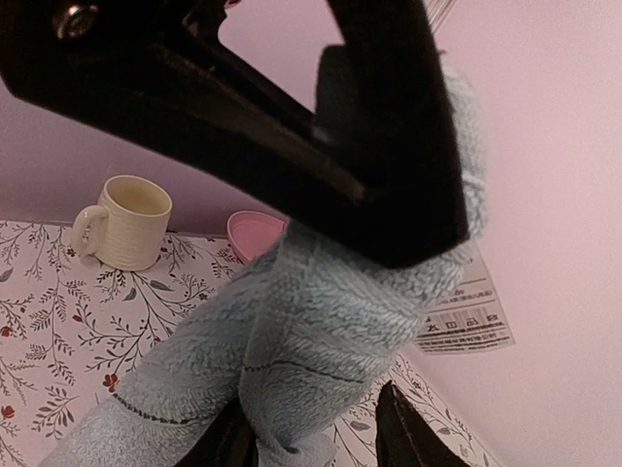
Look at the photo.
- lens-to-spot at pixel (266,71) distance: 47.2 cm
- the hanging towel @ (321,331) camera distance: 6.3 cm
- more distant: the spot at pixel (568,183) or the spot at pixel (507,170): The spot at pixel (507,170)
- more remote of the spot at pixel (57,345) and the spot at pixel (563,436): The spot at pixel (563,436)
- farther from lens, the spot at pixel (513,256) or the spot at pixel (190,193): The spot at pixel (190,193)
